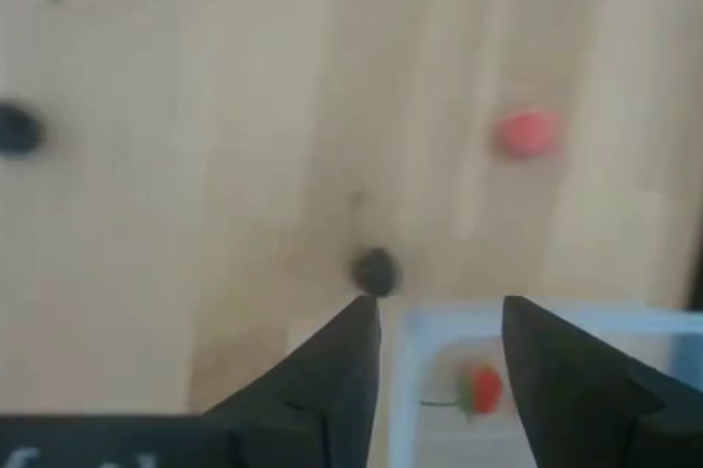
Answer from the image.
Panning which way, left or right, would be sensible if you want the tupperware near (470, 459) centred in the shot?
right
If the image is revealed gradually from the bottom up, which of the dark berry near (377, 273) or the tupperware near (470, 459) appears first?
the tupperware
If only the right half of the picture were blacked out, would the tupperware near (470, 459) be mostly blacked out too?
yes
